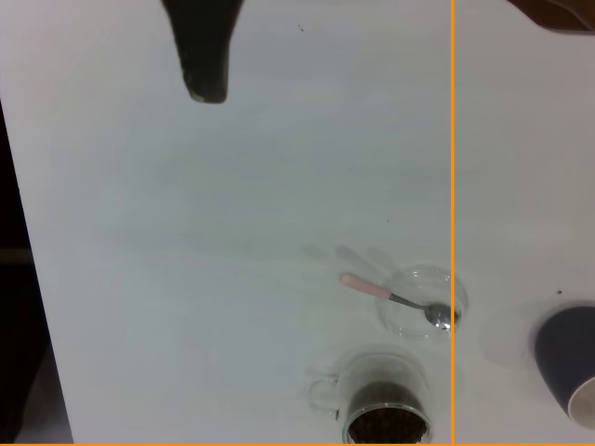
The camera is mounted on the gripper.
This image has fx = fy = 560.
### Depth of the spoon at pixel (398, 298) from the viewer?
52.2 cm.

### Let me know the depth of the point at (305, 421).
About 62.2 cm from the camera.

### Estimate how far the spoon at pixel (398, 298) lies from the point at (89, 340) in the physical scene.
I'd say 31.5 cm.

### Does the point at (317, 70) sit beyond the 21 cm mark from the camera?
yes

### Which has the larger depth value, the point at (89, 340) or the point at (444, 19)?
I think the point at (89, 340).

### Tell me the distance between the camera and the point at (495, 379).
Somewhere near 58.3 cm.

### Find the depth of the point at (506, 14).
42.3 cm, roughly.

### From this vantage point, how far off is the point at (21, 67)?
Depth: 45.4 cm.

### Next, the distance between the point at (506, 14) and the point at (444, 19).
Roughly 4.5 cm.

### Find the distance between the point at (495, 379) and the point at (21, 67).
They're about 52.5 cm apart.

